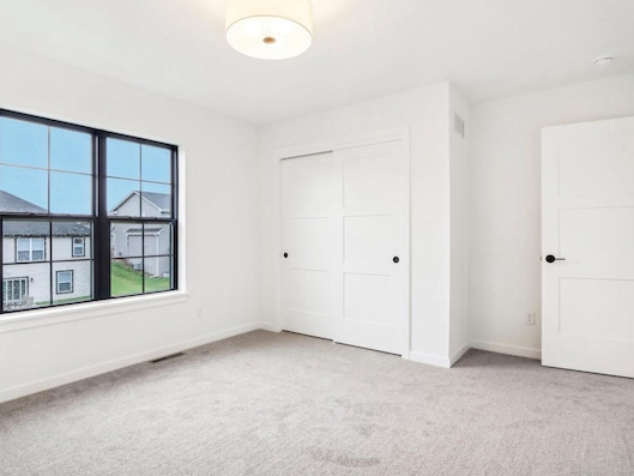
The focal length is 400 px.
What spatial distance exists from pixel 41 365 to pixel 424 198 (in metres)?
3.54

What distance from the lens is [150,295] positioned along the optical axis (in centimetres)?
384

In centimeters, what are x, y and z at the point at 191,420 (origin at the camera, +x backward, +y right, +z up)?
(-256, -82, -118)

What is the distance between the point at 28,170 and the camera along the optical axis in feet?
9.97

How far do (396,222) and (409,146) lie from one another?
74 centimetres

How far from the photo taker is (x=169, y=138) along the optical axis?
3.93 m

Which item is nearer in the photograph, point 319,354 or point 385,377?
point 385,377

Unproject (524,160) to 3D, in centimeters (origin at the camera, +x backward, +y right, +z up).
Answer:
(-402, 205, 78)

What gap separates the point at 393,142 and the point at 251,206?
1950mm

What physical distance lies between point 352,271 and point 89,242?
2576 millimetres

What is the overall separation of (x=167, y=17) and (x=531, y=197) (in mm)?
3572

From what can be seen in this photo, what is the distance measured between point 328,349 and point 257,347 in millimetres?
767

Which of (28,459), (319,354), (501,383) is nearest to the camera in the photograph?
(28,459)

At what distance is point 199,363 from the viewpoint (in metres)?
3.65

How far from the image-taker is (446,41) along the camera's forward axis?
9.48 ft

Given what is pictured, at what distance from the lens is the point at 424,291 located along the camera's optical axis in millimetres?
3821

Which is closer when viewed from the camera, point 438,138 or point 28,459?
point 28,459

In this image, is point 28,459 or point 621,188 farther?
point 621,188

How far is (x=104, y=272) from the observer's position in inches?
138

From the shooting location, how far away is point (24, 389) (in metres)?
2.89

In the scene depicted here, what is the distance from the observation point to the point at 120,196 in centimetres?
365

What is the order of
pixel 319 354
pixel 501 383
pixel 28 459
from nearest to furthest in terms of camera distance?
1. pixel 28 459
2. pixel 501 383
3. pixel 319 354

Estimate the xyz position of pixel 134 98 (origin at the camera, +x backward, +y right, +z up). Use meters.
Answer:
(-3.62, -1.71, 1.31)
